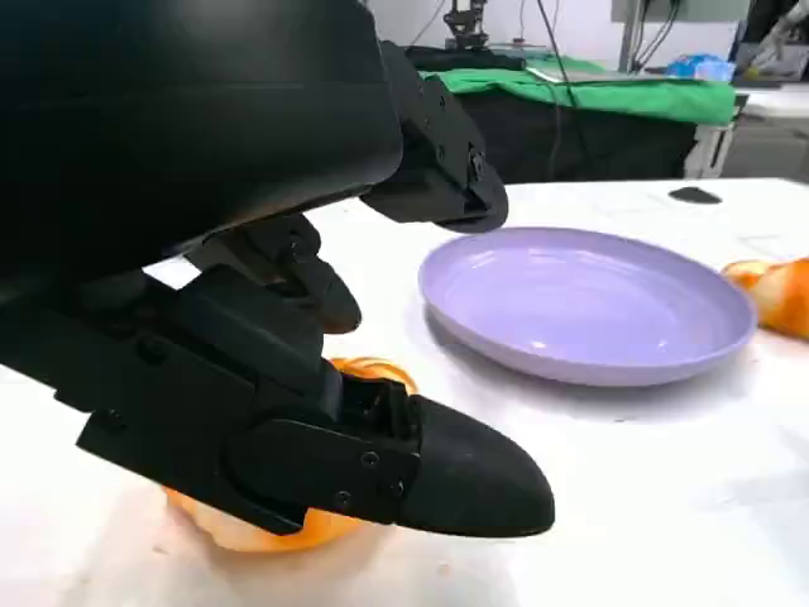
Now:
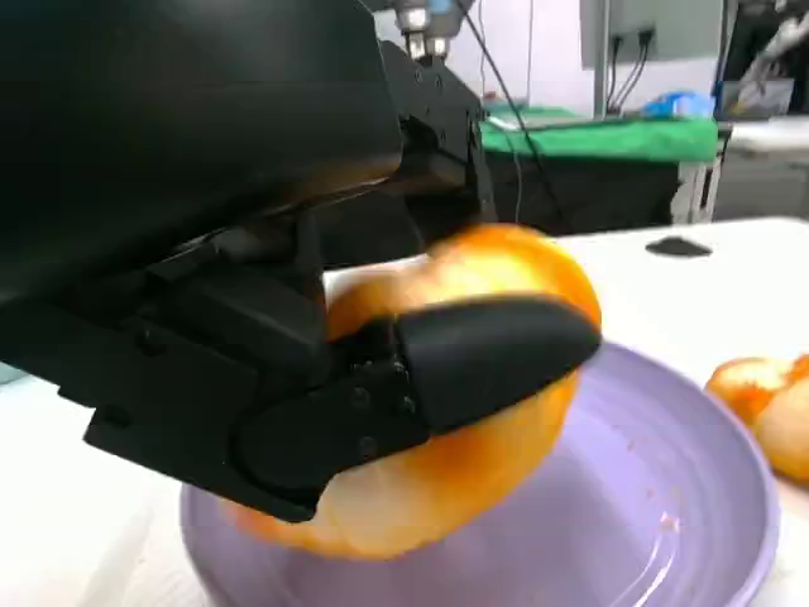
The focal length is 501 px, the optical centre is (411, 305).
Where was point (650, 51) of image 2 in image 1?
[679, 10]
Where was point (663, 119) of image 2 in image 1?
[686, 83]
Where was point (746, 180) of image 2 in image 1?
[754, 142]
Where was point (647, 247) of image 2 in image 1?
[669, 193]
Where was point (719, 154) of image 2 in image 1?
[734, 119]
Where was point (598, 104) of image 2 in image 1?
[624, 58]
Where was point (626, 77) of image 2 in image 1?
[653, 36]
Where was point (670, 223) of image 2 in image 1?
[682, 177]
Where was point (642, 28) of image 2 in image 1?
out of view
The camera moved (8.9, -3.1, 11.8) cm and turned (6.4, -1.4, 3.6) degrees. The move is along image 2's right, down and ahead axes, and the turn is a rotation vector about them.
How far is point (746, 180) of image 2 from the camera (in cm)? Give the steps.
In image 1: (754, 142)
Lens distortion: small
Corrected for the turn = (754, 142) rotated by (-6.4, 1.4, -3.6) degrees = (752, 179)
Disparity in x = 752 - 746 = 6 px, too small to triangulate
Depth by eye ≈ 91.8 cm
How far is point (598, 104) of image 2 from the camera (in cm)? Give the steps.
In image 1: (624, 58)
Lens distortion: small
Corrected for the turn = (624, 58) rotated by (-6.4, 1.4, -3.6) degrees = (614, 110)
Disparity in x = 614 - 598 = 16 px
Pixels from centre = 614 - 411 = 203 px
Depth = (focal length * move right - pixels from centre * move ahead) / disparity = (501 * 8.9 - 203 * 11.8) / 16 = (4458.9 - 2395.4) / 16 = 2063.5 / 16 = 129.0 cm
